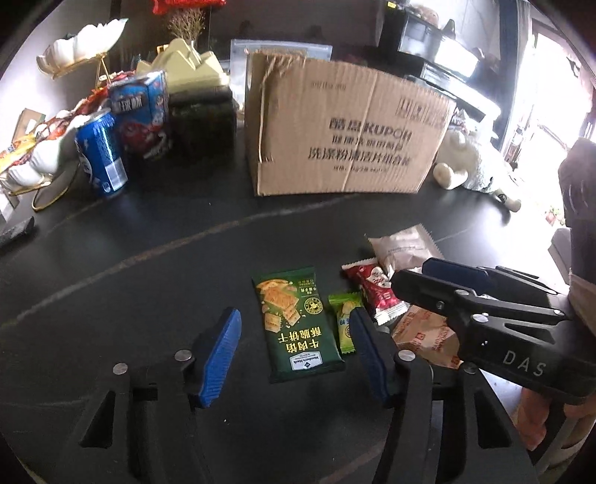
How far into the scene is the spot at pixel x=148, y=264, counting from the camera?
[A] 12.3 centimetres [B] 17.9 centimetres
[B] 17.9 centimetres
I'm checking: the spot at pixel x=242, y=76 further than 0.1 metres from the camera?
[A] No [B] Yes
[B] Yes
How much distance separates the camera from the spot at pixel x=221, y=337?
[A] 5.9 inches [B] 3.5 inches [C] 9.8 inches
[B] 3.5 inches
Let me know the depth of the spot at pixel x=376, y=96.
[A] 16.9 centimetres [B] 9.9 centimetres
[A] 16.9 centimetres
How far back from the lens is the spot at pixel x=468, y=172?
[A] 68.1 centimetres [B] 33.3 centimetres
[B] 33.3 centimetres
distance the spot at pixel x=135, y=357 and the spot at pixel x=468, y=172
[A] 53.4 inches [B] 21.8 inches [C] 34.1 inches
[B] 21.8 inches
